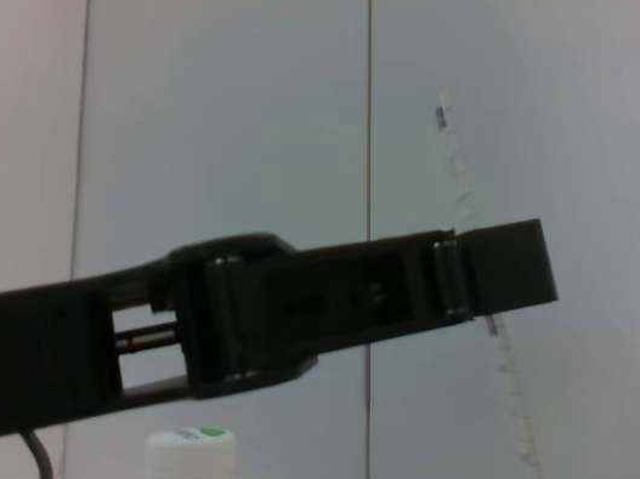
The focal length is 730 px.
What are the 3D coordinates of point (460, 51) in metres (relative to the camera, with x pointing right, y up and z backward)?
(0.101, 0.135, -0.522)

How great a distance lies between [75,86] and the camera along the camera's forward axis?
832 millimetres

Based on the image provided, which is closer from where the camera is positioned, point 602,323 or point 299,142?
point 602,323

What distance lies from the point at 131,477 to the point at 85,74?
1.445 ft

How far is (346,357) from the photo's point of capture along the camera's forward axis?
1.851 ft

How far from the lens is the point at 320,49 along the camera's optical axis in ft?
2.014

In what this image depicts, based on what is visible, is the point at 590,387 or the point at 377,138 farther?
the point at 377,138

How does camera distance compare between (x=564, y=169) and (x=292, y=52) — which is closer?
(x=564, y=169)

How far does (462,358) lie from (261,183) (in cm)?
24.3

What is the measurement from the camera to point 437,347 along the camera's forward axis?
513 mm

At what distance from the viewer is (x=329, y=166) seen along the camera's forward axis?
0.594 m

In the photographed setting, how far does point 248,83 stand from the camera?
668 millimetres

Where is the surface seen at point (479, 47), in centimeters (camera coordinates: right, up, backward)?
(11.2, 13.5, -51.3)

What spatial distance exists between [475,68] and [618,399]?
23.9 cm

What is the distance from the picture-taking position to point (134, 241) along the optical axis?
0.753 m

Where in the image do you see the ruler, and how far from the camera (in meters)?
(462, 188), 0.511 meters

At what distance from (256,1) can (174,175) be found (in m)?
0.183

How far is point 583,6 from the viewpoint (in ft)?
1.527
